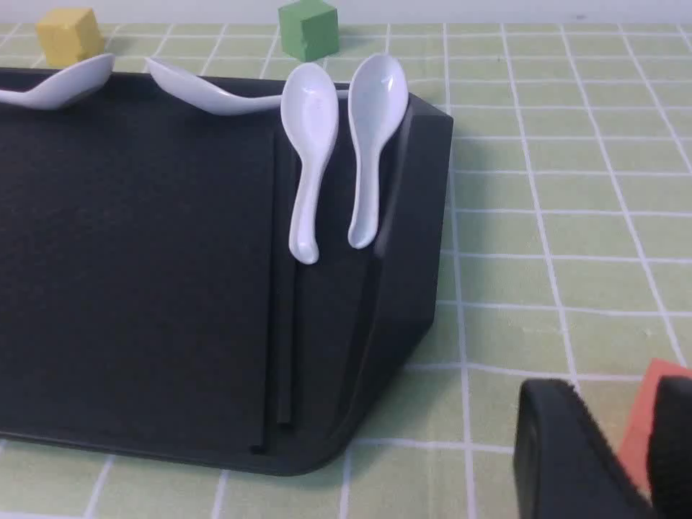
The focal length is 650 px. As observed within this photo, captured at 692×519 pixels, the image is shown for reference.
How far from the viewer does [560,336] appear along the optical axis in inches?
11.60

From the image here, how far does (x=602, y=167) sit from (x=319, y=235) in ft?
0.576

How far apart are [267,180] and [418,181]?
0.306 ft

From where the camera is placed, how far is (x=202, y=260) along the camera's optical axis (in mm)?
330

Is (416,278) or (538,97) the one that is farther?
(538,97)

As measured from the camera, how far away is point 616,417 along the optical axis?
26.3 centimetres

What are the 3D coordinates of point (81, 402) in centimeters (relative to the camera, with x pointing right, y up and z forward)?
(-10.9, -5.9, 26.9)

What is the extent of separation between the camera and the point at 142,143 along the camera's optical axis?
1.336ft

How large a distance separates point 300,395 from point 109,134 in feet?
0.782

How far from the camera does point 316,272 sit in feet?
1.063

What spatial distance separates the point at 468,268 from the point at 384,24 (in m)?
0.295

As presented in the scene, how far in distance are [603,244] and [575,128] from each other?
112mm

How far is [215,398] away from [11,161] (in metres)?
0.226

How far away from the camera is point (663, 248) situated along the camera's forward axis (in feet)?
1.104

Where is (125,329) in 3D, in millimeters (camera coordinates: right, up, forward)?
(-101, -32, 297)

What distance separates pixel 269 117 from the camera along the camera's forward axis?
429mm

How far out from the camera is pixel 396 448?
0.253 meters

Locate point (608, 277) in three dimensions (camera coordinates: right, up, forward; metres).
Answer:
(0.128, -0.009, 0.322)

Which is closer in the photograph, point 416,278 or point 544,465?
point 544,465

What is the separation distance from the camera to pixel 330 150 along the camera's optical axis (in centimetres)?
37.7

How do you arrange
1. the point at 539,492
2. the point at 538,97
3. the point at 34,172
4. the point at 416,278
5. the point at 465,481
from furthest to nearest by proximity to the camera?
the point at 538,97 > the point at 34,172 > the point at 416,278 > the point at 465,481 > the point at 539,492

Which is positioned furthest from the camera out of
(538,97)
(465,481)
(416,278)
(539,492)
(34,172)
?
(538,97)
